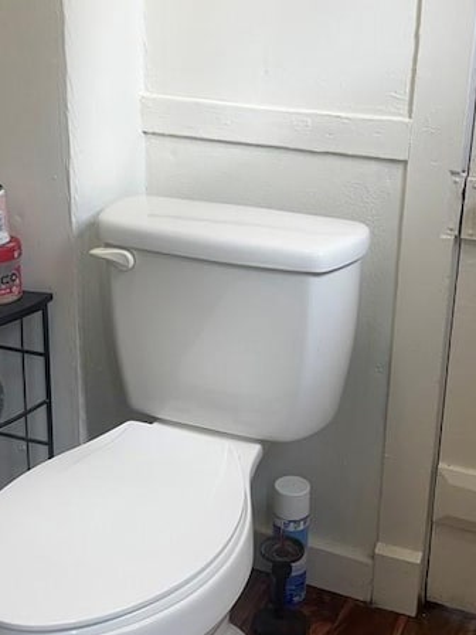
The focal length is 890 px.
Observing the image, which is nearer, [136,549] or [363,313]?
[136,549]

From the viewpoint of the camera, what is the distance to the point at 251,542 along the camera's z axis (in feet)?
4.43

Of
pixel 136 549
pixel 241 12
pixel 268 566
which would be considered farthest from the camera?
pixel 268 566

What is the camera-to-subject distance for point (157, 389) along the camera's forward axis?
1585mm

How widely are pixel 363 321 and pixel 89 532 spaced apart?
2.10 ft

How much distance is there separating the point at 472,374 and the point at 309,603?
579 mm

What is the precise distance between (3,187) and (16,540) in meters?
0.67

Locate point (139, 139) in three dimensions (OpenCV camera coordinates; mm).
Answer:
(-188, -340, 1685)

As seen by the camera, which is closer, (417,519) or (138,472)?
(138,472)

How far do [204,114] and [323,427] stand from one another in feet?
2.01

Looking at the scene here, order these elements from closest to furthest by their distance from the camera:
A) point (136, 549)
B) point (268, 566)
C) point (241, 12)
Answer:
1. point (136, 549)
2. point (241, 12)
3. point (268, 566)

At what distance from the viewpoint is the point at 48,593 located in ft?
3.77

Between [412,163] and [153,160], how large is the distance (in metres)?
0.51

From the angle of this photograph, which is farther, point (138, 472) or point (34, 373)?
point (34, 373)

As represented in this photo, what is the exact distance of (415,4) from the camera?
55.5 inches

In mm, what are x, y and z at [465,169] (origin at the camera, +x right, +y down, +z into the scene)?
(380, -248, 1466)

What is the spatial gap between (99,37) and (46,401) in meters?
0.69

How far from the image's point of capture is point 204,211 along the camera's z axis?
1541 mm

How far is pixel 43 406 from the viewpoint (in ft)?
5.72

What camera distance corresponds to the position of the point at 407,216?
1.51 metres

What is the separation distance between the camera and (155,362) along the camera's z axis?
1.57 m

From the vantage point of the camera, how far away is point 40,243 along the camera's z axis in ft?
5.36

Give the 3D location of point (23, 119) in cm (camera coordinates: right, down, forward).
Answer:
(-38, -35, 155)
